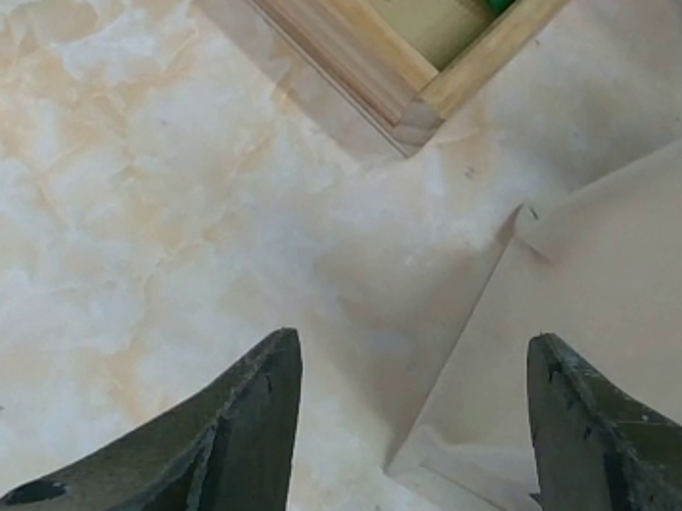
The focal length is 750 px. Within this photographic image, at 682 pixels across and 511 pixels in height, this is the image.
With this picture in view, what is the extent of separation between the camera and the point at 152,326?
0.326 m

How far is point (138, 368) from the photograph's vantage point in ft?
1.053

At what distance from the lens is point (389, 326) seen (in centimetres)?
34.5

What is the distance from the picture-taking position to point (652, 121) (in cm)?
39.7

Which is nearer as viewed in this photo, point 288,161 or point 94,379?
point 94,379

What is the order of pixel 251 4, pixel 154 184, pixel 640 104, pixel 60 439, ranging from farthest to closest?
pixel 640 104 → pixel 251 4 → pixel 154 184 → pixel 60 439

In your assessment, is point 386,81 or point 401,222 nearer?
point 386,81

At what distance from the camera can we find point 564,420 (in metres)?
0.110

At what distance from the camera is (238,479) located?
10.1cm

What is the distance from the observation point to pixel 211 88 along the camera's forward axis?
35.3 centimetres

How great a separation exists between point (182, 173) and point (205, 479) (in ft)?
0.880

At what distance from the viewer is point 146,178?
0.338 meters

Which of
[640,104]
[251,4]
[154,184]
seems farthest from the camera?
[640,104]

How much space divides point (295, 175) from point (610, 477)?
0.921 feet

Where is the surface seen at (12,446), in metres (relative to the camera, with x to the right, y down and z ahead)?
(-0.129, 0.076, 0.306)

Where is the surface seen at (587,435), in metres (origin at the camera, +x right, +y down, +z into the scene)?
(0.032, 0.024, 0.095)

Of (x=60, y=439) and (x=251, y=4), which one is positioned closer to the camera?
(x=60, y=439)

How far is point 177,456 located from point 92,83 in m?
0.288

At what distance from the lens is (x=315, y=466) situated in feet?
1.068

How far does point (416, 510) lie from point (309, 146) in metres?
0.173

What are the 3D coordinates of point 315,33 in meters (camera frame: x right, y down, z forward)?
(-0.011, -0.100, 0.341)

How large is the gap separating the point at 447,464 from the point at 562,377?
0.702ft

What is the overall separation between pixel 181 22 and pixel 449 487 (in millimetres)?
247
